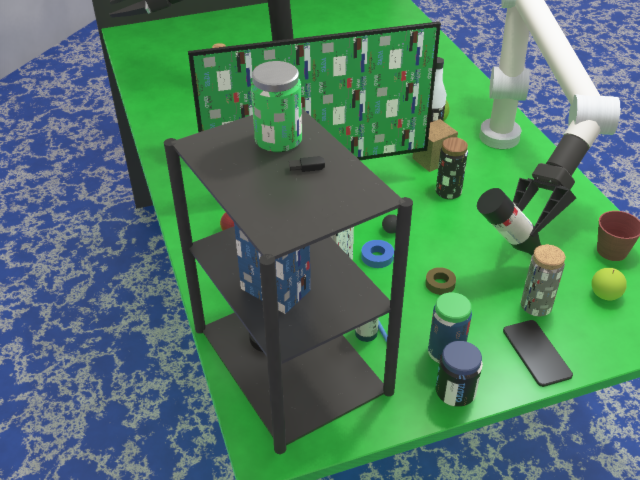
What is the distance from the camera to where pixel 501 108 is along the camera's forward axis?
1.916m

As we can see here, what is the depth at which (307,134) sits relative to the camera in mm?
1243

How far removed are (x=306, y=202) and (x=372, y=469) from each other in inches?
48.55

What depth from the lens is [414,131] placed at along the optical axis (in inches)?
69.80

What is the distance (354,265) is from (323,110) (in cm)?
47.3

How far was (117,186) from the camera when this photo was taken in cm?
306.4

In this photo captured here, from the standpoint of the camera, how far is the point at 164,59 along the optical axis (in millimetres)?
2320

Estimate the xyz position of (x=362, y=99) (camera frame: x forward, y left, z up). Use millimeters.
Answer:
(1682, -92, 304)

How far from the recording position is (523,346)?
1.482 meters

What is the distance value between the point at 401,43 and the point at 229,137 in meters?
0.547

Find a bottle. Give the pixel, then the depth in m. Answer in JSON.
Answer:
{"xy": [508, 220], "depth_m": 1.507}

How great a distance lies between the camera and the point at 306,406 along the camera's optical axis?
138.4cm

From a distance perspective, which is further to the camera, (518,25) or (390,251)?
(518,25)

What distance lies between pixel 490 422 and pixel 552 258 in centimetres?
32.8

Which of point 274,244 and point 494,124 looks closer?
point 274,244

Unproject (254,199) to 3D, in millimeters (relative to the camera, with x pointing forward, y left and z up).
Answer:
(1121, 94, 58)

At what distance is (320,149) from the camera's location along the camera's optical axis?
1.212m

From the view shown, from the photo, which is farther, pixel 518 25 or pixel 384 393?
pixel 518 25
